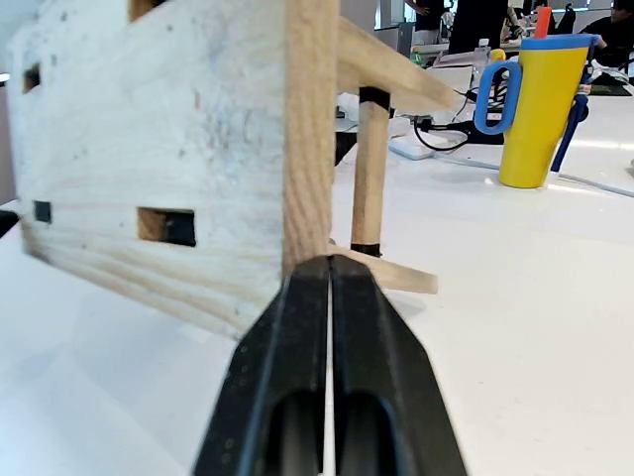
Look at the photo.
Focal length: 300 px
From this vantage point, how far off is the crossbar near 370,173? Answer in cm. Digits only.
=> 17.4
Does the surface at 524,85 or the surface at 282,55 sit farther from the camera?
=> surface at 524,85
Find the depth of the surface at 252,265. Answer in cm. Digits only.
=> 10.9
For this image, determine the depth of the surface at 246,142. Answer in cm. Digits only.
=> 10.4
